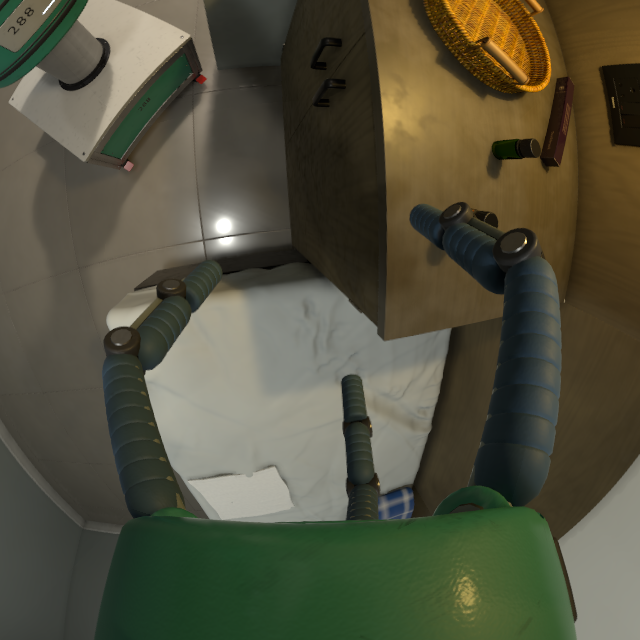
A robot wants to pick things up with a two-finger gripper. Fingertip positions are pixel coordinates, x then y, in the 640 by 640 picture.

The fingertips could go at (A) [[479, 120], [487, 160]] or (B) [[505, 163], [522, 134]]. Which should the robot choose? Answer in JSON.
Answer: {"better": "B", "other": "misses"}

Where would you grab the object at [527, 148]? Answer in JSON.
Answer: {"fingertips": [[510, 131], [518, 167]]}

